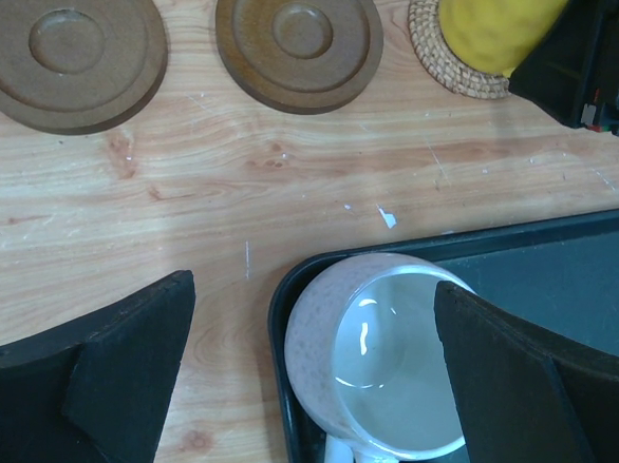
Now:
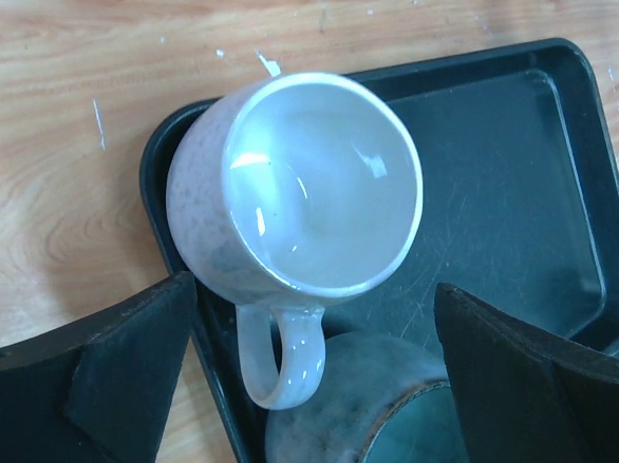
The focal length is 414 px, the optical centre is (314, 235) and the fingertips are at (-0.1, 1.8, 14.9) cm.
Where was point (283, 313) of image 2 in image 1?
[362, 458]
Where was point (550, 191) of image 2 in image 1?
out of view
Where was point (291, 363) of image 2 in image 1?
out of view
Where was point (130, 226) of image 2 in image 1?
[255, 341]
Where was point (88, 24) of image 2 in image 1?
[252, 185]
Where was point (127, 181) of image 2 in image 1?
[259, 305]
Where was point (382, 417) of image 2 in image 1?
out of view
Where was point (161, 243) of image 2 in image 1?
[275, 358]
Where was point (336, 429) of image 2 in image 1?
out of view
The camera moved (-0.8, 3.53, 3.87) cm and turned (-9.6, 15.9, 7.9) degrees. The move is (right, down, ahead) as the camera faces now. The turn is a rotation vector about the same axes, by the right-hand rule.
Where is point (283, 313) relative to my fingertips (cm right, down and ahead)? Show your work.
In image 1: (362, 458)
Lens distortion: small
Corrected for the turn = (362, 458) rotated by (9.6, -15.9, -7.9) degrees = (271, 374)
Parallax in y = 374 - 313 = 61 px
Pixels from centre = 374 - 235 = 139 px
Depth = (focal length * move down - pixels from centre * move ahead) / parallax = (414 * 3.53 - 139 * 3.87) / 61 = (1461.42 - 537.93) / 61 = 923.49 / 61 = 15.1 cm
Right of the camera = (x - centre x) * depth / focal length = (283 - 314) * 15.1 / 414 = -1.1 cm
Down from the camera = (y - centre y) * depth / focal length = (313 - 235) * 15.1 / 414 = 2.8 cm
Offset = (right, down, depth) - fingertips = (-1.1, 2.8, 15.1) - (-0.1, 1.8, 14.9) = (-1.0, 1.0, 0.2) cm
Between the fingers? yes
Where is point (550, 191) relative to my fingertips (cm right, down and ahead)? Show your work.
In image 1: out of view, so can't triangulate
Estimated depth ~ 32.4 cm
Right of the camera ~ 18.7 cm
Down from the camera ~ -3.5 cm
Offset = (right, down, depth) - fingertips = (18.7, -3.5, 32.4) - (-0.1, 1.8, 14.9) = (18.8, -5.3, 17.5) cm
Between the fingers? no
